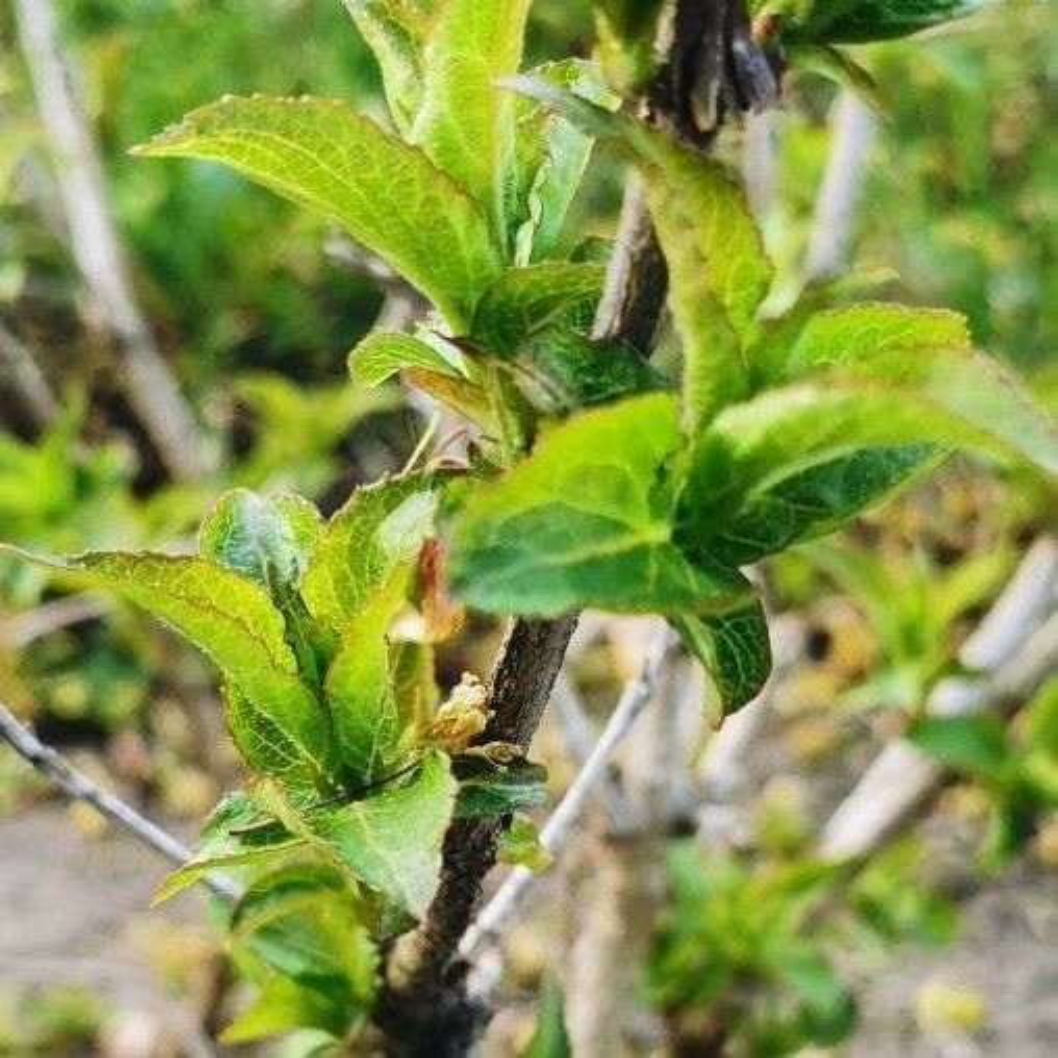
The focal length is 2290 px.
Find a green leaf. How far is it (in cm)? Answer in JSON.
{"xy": [353, 188], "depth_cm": 24.4}
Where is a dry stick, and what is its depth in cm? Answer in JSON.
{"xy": [573, 798], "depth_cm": 35.1}
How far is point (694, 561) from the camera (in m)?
0.243
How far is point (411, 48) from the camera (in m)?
0.258
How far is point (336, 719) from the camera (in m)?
0.268
